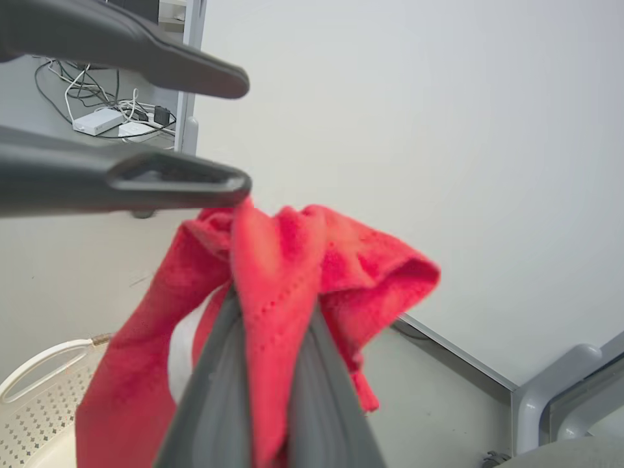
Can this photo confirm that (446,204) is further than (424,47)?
Yes

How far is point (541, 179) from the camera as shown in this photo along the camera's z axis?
0.52m

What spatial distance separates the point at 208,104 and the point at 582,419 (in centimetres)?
103.0

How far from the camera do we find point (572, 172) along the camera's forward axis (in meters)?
0.50

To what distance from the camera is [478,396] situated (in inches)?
28.69

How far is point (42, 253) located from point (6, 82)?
104.7cm

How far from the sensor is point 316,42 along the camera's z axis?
1.941ft

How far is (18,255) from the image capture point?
591 mm

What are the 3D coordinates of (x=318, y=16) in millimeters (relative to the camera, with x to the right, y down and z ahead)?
(12, -395, 571)

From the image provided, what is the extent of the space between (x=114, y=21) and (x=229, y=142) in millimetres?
756

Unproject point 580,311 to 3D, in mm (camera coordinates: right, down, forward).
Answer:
(448, 130, 569)

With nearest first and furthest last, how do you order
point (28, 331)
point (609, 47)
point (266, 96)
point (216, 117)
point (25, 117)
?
point (609, 47), point (28, 331), point (266, 96), point (216, 117), point (25, 117)

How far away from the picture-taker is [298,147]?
69.9cm

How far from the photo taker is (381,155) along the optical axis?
62.2cm

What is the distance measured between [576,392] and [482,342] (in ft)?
0.59

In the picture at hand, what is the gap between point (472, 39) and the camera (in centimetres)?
48.7

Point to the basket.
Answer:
(28, 377)

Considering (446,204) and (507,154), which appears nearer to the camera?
(507,154)
